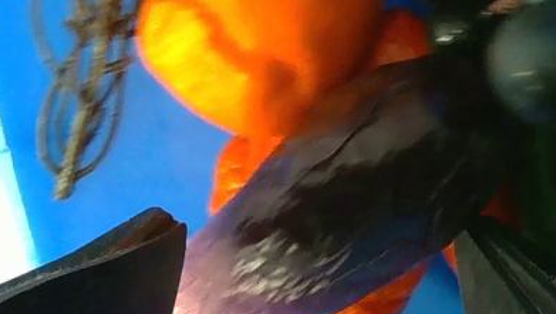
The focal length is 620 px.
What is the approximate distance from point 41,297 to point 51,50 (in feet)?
0.356

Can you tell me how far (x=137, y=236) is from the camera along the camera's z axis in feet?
0.397

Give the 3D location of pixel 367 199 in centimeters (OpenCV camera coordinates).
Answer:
(1.6, 0.8, 10.9)

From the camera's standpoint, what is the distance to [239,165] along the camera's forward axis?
19.8cm

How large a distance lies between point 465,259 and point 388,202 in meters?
0.036

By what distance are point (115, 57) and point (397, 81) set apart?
93 millimetres

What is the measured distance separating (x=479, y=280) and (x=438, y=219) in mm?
21

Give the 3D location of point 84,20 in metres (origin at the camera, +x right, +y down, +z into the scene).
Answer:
(-0.051, -0.036, 0.167)

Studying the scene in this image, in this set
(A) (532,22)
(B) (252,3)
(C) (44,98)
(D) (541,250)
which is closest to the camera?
(A) (532,22)

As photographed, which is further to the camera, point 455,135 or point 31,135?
point 31,135

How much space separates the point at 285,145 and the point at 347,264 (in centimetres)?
2.8

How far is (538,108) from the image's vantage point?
0.269 ft

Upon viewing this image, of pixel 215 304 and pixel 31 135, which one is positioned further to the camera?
pixel 31 135

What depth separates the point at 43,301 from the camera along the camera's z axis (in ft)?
0.288

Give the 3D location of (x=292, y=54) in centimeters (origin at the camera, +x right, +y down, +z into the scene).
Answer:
(0.3, -2.3, 13.6)

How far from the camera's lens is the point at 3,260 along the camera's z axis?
29.68 inches

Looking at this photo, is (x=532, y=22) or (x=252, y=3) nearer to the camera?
(x=532, y=22)

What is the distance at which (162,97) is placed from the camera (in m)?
0.200

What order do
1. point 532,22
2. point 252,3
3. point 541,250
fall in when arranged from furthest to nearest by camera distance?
1. point 252,3
2. point 541,250
3. point 532,22

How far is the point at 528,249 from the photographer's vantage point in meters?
0.107

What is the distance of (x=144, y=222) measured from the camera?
12.9cm

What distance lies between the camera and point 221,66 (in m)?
0.140
